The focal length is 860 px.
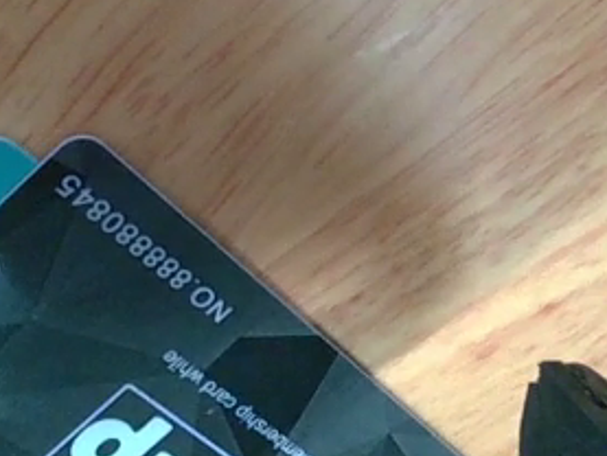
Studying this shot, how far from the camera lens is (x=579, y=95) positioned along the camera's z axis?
105 millimetres

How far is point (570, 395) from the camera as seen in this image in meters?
0.092

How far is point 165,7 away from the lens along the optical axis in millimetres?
85

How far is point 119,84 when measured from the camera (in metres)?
0.087

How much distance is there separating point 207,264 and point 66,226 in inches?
0.68

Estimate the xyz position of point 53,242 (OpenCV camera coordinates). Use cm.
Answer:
(-2.8, 0.2, 9.4)

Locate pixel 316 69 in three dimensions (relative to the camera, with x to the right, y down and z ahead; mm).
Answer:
(1, -17, 93)

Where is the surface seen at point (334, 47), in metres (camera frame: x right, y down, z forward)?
(0.003, -0.020, 0.093)

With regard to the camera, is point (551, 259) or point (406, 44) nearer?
point (406, 44)

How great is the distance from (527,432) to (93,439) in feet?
0.171

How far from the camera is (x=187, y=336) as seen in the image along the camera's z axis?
105 millimetres

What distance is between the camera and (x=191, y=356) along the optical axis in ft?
0.350

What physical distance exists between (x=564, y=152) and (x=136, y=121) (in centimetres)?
5.3

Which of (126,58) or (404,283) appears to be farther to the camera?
(404,283)

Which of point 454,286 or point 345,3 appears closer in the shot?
point 345,3

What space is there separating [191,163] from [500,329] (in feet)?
0.166

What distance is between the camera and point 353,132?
99 millimetres

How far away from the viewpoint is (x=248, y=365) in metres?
0.110

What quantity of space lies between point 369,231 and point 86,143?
0.119 feet

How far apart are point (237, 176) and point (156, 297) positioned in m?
0.017

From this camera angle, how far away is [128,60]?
0.086 meters
